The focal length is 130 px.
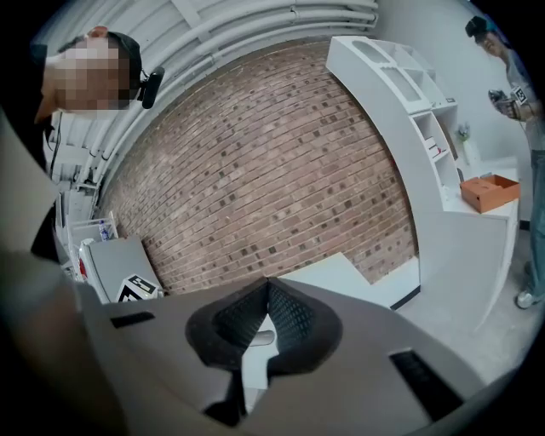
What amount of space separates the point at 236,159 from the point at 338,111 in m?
0.78

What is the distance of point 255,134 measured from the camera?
76.4 cm

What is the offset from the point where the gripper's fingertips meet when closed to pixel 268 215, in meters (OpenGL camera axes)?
(-0.005, 0.048, -0.682)

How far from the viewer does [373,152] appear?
660mm

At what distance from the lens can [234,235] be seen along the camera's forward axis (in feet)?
2.74

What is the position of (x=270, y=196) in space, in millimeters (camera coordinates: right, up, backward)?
(-2, 114, -779)

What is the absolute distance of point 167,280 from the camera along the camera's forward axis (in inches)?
39.48

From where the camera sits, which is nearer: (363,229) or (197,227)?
(363,229)

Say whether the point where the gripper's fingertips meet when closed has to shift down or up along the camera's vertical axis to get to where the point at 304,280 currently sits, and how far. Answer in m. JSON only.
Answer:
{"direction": "down", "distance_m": 0.286}

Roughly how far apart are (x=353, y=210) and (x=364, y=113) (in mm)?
704

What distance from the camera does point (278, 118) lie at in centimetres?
73.3

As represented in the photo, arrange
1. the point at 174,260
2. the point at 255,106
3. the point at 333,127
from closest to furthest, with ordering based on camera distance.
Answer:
the point at 333,127 → the point at 255,106 → the point at 174,260

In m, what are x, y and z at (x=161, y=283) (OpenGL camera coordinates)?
(-1.165, -0.729, -1.027)

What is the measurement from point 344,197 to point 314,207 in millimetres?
196

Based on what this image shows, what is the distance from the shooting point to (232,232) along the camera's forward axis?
0.84 metres

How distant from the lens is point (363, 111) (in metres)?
0.64

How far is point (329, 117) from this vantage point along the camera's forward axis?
684mm

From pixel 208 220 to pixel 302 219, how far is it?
2.120ft

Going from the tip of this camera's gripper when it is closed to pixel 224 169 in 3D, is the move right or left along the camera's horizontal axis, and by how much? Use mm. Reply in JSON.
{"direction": "left", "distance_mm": 305}

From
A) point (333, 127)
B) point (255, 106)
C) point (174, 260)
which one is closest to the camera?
point (333, 127)

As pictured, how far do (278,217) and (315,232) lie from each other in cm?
24.1

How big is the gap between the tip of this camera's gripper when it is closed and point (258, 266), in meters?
0.78

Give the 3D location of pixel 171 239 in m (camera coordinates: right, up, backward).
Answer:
(-0.858, -0.215, -0.944)

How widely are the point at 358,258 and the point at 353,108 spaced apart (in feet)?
3.39

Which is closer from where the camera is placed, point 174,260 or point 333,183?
point 333,183

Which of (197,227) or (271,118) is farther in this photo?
(197,227)

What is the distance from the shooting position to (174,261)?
3.138ft
